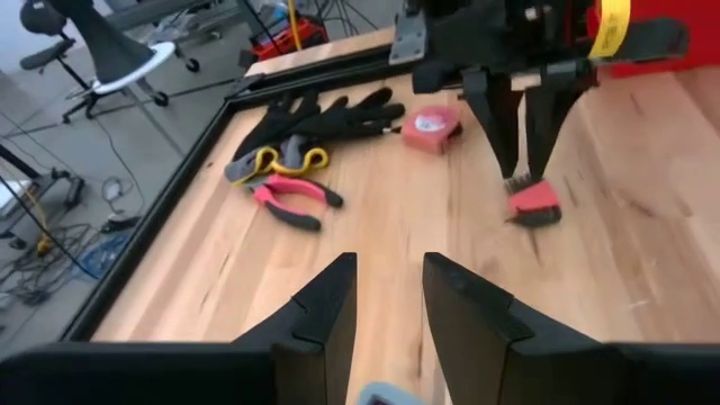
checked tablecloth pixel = checked tablecloth not visible
planar fingertip move to the red tape measure at pixel (x=430, y=125) = right 63 millimeters, then up 1 millimeter
